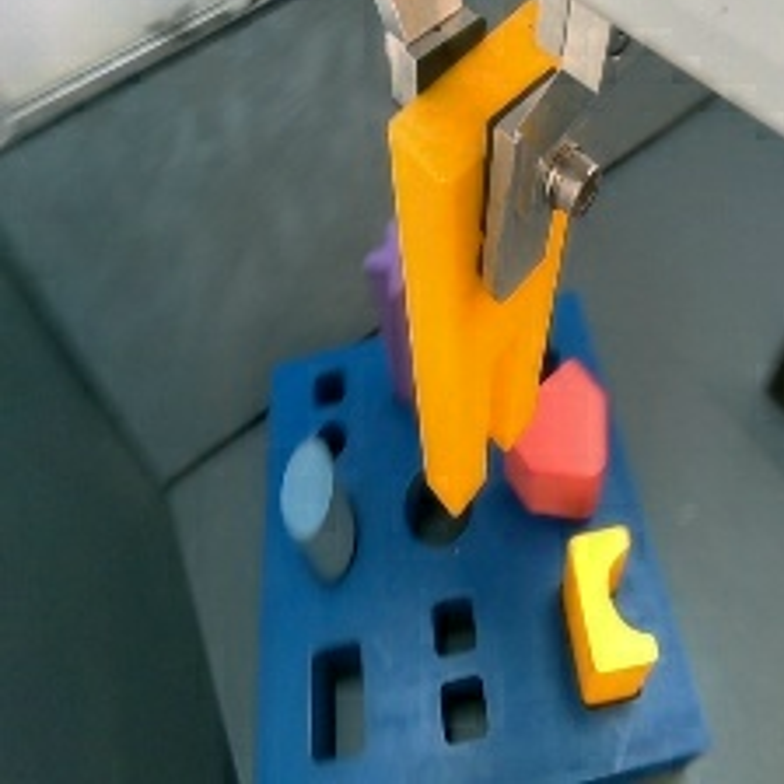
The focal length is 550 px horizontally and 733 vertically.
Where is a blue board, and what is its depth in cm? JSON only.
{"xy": [516, 680], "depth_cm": 28.8}
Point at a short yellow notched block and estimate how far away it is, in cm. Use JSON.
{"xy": [614, 659], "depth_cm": 24.2}
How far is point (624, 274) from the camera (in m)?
0.472
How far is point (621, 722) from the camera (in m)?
0.274
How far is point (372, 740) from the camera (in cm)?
28.3
